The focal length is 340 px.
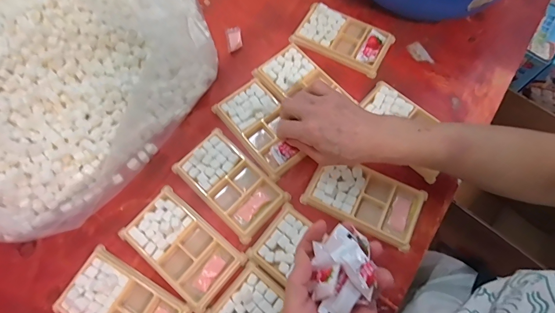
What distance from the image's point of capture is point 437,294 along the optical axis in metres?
0.403

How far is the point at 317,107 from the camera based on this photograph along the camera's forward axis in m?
0.382

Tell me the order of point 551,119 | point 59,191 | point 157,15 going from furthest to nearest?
point 551,119 → point 157,15 → point 59,191

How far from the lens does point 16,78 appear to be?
1.434 feet

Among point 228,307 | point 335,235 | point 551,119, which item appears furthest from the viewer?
point 551,119

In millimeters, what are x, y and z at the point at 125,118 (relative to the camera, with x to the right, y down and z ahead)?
(-196, -49, 435)

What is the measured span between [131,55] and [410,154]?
391 mm

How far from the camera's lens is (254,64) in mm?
499

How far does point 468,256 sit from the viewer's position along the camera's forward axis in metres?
0.831

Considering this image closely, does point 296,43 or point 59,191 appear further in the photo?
point 296,43

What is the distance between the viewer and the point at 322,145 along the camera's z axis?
37.2 centimetres

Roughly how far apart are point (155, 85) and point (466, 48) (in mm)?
451

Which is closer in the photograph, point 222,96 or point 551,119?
point 222,96

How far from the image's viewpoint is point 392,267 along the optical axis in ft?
1.299

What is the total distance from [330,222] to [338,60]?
0.239 metres

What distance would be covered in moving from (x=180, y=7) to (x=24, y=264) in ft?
1.284

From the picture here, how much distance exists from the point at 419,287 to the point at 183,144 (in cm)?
37.2

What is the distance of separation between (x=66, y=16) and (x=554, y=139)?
592 millimetres

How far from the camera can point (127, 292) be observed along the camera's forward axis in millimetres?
384

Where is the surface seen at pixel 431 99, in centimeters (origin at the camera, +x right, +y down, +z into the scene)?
(21.4, -7.9, 47.0)

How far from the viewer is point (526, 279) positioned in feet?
0.851

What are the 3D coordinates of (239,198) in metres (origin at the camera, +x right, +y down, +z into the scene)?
(-0.048, 0.053, 0.420)

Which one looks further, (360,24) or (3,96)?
(360,24)
